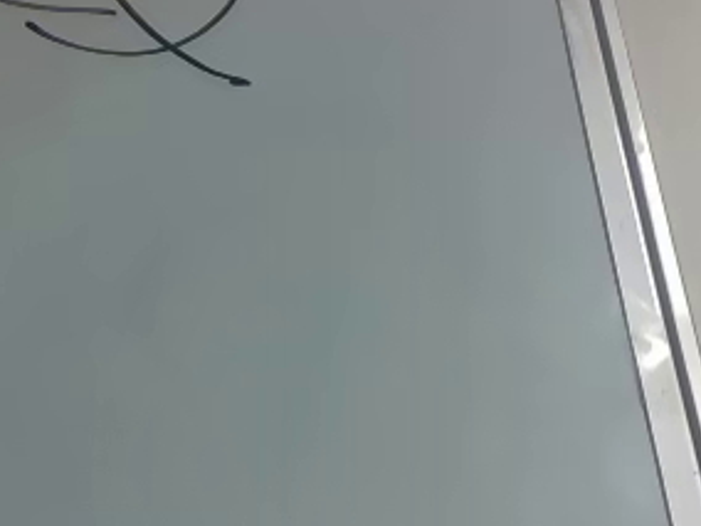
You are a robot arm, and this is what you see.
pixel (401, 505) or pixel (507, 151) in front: Pixel (401, 505).
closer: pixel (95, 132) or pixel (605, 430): Pixel (605, 430).
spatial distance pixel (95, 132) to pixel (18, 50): 5 centimetres.
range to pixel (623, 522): 40 centimetres.
